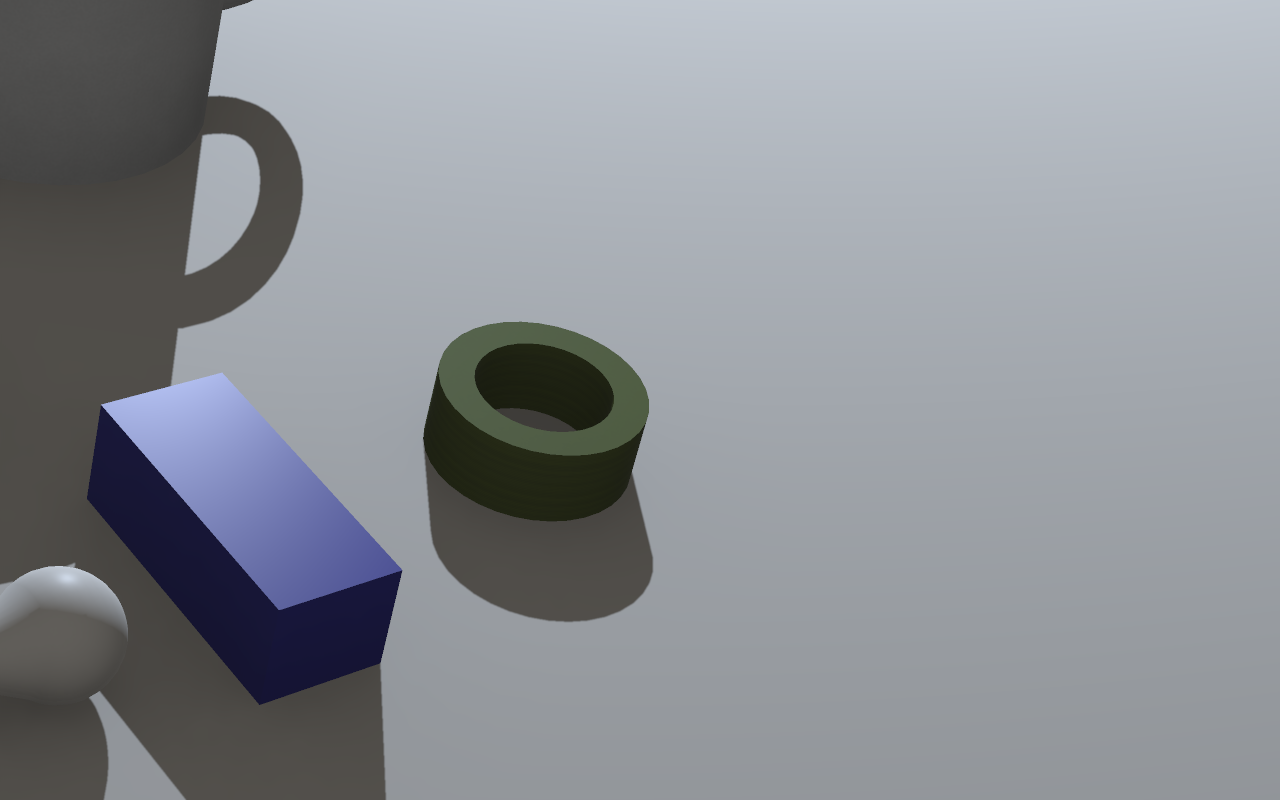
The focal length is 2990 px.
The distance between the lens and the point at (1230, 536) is 72 cm.
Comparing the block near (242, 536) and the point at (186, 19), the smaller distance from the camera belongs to the block near (242, 536).
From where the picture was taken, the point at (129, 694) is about 59 cm away.
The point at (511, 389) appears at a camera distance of 69 cm.
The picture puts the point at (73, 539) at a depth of 62 cm.
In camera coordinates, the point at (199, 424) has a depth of 62 cm.
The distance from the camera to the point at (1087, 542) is 70 cm.
